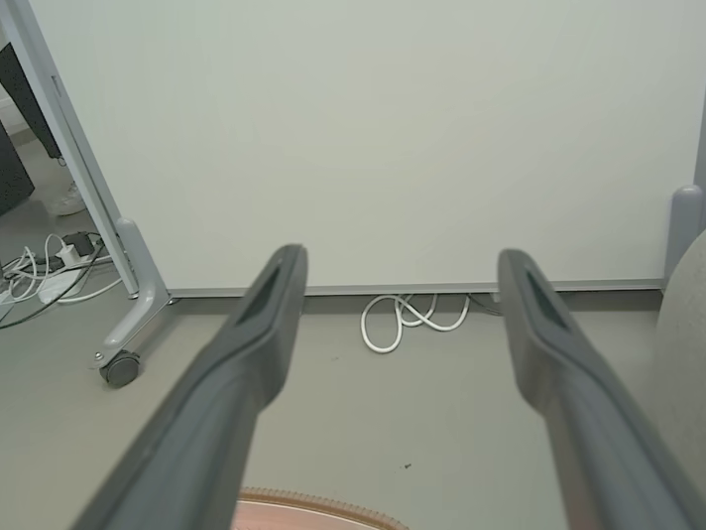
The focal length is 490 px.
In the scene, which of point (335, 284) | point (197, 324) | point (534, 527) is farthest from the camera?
point (197, 324)

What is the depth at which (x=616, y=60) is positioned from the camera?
1.913ft

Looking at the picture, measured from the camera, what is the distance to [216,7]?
2.260 ft

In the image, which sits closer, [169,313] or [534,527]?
[534,527]

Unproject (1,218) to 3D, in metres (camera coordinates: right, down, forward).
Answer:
(-1.340, -0.179, 1.966)

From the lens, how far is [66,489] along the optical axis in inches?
30.08

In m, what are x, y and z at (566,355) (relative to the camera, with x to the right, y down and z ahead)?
(0.034, 0.014, 0.074)

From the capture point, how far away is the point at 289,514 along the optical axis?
0.48 m

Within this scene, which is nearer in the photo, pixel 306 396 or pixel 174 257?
pixel 306 396

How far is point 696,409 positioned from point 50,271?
1.48 metres

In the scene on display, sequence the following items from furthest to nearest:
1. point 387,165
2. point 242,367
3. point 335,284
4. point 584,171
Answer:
point 335,284 → point 387,165 → point 584,171 → point 242,367

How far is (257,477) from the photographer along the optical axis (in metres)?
0.70

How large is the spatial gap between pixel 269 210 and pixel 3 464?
58.4cm

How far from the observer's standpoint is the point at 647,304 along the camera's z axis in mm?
802

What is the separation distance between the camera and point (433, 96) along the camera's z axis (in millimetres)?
675

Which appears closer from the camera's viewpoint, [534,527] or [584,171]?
[534,527]

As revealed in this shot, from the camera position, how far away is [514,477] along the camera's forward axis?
60.9cm

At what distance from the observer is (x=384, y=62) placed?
667 mm

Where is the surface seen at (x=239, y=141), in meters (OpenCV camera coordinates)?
(-0.184, -0.201, 0.801)

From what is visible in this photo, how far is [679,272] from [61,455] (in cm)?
91.4

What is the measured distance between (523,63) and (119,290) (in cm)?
106.6

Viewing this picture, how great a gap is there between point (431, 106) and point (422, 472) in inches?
19.84

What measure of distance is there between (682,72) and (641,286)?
13.56 inches
